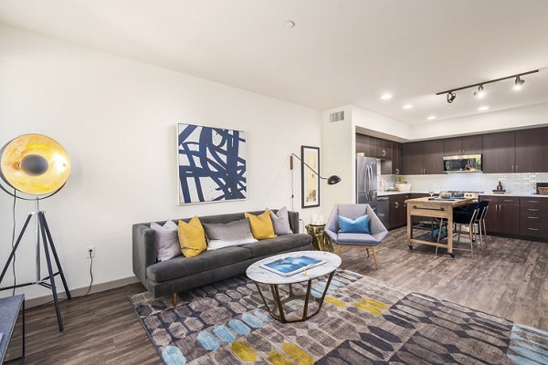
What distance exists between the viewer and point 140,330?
2227 mm

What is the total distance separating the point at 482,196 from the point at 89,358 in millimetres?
7484

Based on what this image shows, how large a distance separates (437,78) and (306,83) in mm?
1957

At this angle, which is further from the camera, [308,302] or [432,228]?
[432,228]

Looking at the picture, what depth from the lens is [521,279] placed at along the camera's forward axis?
128 inches

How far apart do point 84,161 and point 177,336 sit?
2172mm

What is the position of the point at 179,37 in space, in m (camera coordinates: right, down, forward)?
(-1.01, -1.55, 2.72)

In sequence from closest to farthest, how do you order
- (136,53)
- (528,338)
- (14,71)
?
(528,338) < (14,71) < (136,53)

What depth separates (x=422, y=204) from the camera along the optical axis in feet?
15.1

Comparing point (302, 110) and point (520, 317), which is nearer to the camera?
point (520, 317)

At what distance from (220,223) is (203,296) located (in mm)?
1072

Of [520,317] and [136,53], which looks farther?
[136,53]

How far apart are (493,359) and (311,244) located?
8.42 feet

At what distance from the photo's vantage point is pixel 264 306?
2598 millimetres

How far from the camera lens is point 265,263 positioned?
2.59m

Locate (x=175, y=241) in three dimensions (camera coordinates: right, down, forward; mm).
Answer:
(-1156, 694, 2986)

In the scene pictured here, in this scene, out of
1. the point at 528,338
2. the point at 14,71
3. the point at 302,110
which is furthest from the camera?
the point at 302,110

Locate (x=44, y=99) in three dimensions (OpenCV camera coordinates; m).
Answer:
(-2.42, -0.87, 2.68)

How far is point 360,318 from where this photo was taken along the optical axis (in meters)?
2.36

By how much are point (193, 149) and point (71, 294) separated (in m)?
2.19

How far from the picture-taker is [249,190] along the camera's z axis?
436cm

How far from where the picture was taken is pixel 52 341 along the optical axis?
2086mm

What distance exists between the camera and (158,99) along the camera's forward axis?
3408mm
